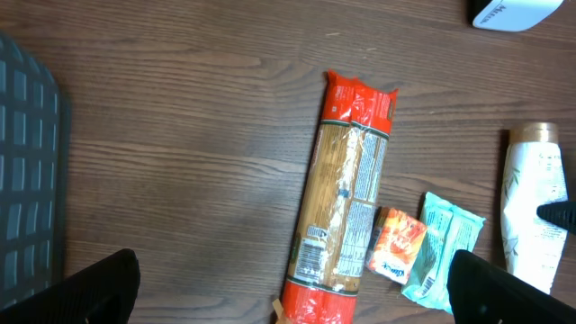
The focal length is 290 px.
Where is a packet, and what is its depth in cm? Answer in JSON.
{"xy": [454, 225], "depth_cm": 34.9}
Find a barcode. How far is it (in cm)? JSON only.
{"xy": [309, 265], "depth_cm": 31.6}
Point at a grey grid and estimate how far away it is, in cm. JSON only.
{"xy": [29, 88], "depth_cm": 25.1}
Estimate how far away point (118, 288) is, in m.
0.08
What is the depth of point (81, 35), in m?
0.34
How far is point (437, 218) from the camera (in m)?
0.35
